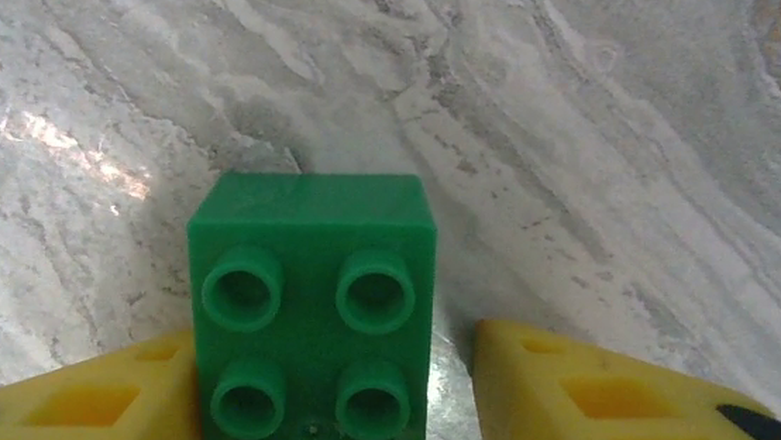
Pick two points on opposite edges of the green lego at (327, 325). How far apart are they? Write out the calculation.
Physical size ≈ 3.1 cm
Opposite edges: (195, 325), (430, 325)
Size in the image = 430 - 195 = 235 px
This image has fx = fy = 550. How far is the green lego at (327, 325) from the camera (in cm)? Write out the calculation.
Distance from the camera = focal length * physical size / size in the image = 550 * 3.1 / 235 = 7.3 cm
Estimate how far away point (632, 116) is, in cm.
8.3
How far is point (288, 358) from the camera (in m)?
0.073
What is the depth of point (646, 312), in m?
0.091
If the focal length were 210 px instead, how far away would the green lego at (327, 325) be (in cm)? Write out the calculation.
Distance from the camera = focal length * physical size / size in the image = 210 * 3.1 / 235 = 2.8 cm
